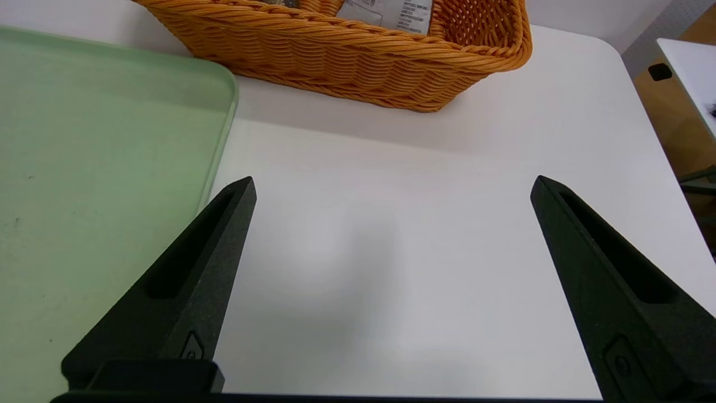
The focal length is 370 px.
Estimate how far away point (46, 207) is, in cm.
22.9
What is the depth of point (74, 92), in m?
0.28
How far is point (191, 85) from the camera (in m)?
0.30
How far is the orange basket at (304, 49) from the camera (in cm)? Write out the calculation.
Real size ≈ 25.7 cm
Edges: (196, 55), (529, 55)
Apparent size = 529 - 196 = 333 px
Depth = focal length · real size / apparent size = 370 · 25.7 / 333 = 28.6 cm
